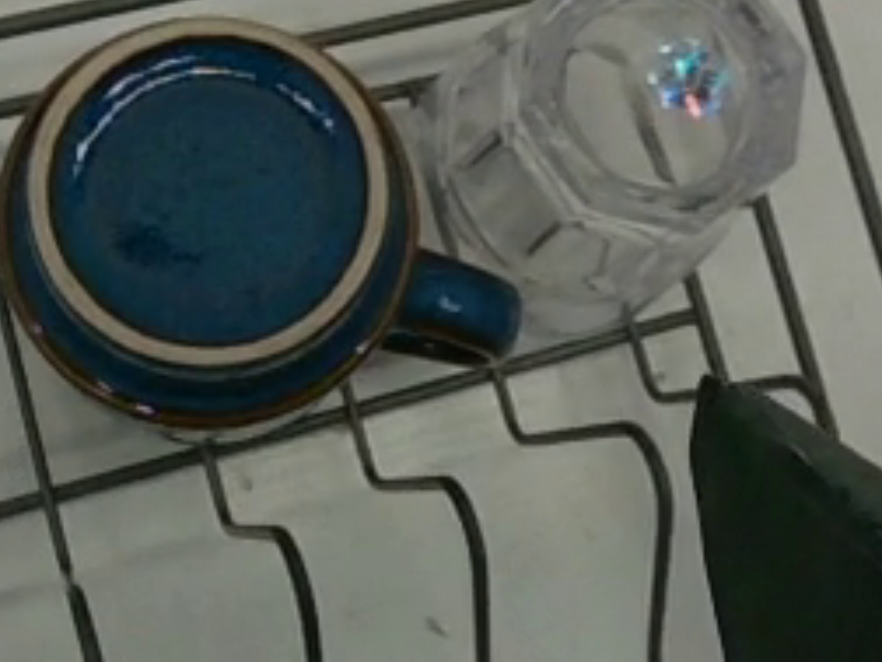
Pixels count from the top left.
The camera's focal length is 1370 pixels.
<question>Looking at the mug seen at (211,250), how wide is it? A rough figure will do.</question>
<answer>6cm.</answer>
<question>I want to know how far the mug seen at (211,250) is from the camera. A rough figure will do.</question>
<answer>19cm.</answer>
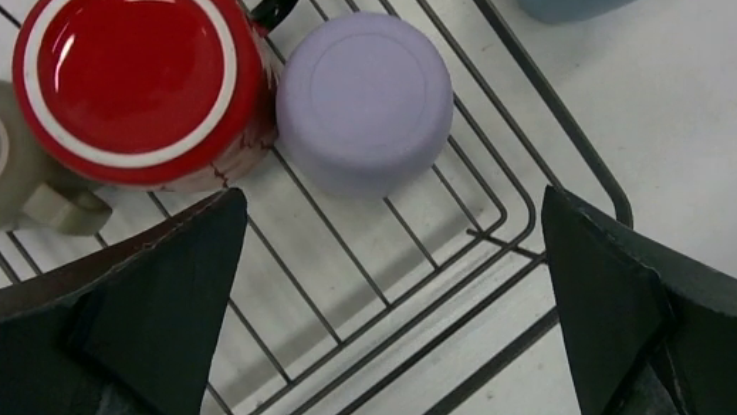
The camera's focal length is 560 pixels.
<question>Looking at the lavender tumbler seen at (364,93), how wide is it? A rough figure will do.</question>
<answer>6cm.</answer>
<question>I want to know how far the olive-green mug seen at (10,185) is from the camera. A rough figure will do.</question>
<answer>21cm.</answer>
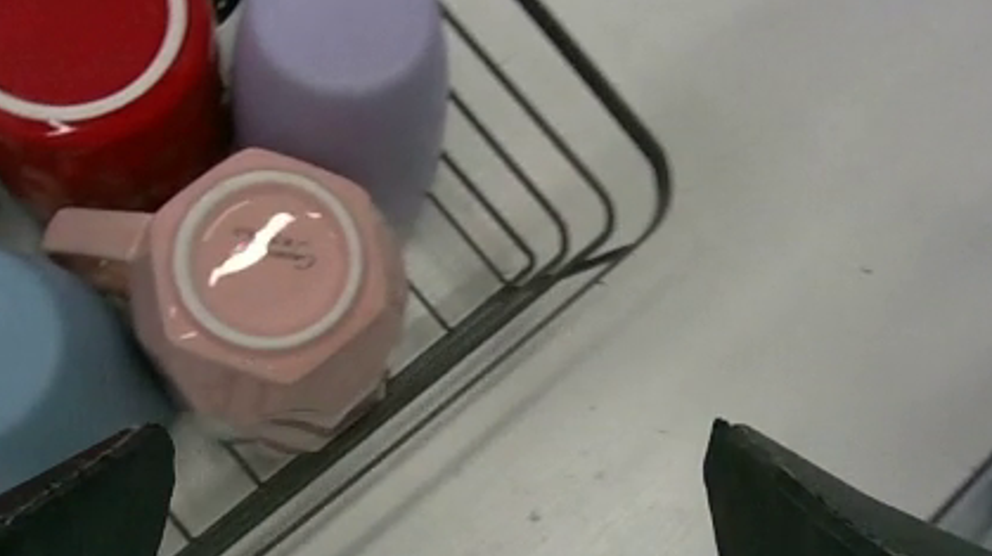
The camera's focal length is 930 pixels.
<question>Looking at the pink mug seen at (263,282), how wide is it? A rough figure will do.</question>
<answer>7cm.</answer>
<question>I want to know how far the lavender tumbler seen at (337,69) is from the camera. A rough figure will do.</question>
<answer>25cm.</answer>
